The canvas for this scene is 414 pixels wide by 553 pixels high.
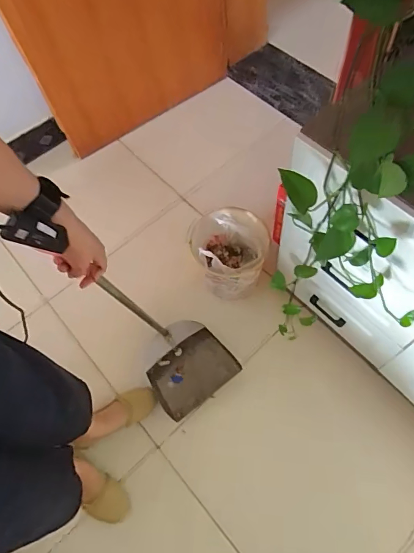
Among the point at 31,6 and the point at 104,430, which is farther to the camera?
the point at 31,6

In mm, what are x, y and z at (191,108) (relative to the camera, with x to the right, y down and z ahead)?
(-71, -755, 1750)

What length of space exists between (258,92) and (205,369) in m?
1.114

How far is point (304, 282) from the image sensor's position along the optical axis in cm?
106.5

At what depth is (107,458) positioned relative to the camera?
114.0 cm

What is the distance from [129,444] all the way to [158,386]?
16.9cm

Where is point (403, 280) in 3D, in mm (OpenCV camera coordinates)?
(376, 7, 736)

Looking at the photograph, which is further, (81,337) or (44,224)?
(81,337)

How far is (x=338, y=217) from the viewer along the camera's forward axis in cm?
64.1

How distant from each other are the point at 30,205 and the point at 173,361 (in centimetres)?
78.0

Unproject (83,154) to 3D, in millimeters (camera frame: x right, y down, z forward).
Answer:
(-465, -461, 1503)

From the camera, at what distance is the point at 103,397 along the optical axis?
3.875 feet

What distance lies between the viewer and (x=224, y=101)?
1664 mm

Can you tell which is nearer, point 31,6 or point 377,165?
point 377,165

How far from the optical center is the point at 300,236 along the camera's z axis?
95.1 centimetres

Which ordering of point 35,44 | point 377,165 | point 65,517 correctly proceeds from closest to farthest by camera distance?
point 377,165 < point 65,517 < point 35,44

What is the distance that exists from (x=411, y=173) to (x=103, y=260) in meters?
0.488

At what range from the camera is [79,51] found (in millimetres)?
1543

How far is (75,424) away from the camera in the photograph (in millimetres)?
982

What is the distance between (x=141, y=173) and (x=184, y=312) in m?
0.627

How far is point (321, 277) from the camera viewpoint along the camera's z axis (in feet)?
3.082

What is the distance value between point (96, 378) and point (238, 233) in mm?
601

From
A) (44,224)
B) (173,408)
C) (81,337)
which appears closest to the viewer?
(44,224)
